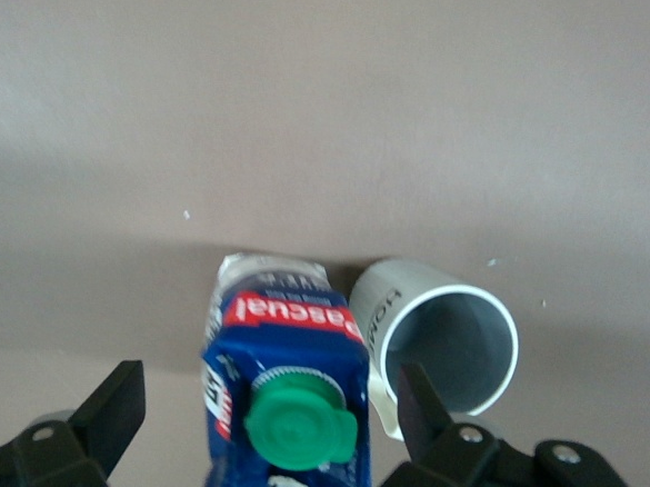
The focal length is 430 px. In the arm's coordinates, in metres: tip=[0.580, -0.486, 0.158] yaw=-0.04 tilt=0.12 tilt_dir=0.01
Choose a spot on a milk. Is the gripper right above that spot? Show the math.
Milk: pixel (282, 337)
Going straight down, the gripper lands at: (270, 387)
Error right in the picture ≈ 0.005 m
Error up in the picture ≈ 0.017 m
Picture right, in the arm's axes = (cos(yaw), sin(yaw)) = (cos(-0.04), sin(-0.04)) = (0.999, -0.040)
Picture up, in the arm's axes = (-sin(yaw), cos(yaw)) = (0.040, 0.999)
Move = error right × picture right + error up × picture up = 0.005 × (0.999, -0.040) + 0.017 × (0.040, 0.999) = (0.006, 0.017) m
Goal = tip + move = (0.580, -0.486) + (0.006, 0.017) = (0.586, -0.469) m
Length of the move = √(0.006² + 0.017²) = 0.018 m
Lined up (within 0.02 m)? 0.018 < 0.02, so yes
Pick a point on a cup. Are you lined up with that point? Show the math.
Cup: pixel (451, 337)
Going straight down, the gripper lands at: (270, 387)
Error right in the picture ≈ 0.126 m
Error up in the picture ≈ -0.025 m (measured in the arm's xy plane; from this camera angle, the point appears above the landing spot)
Picture right, in the arm's axes = (cos(yaw), sin(yaw)) = (cos(-0.04), sin(-0.04)) = (0.999, -0.040)
Picture up, in the arm's axes = (-sin(yaw), cos(yaw)) = (0.040, 0.999)
Move = error right × picture right + error up × picture up = 0.126 × (0.999, -0.040) + (-0.025) × (0.040, 0.999) = (0.125, -0.030) m
Goal = tip + move = (0.580, -0.486) + (0.125, -0.030) = (0.705, -0.516) m
Length of the move = √(0.125² + (-0.030)²) = 0.129 m
Lined up (within 0.02 m)? 0.129 ≥ 0.02, so no
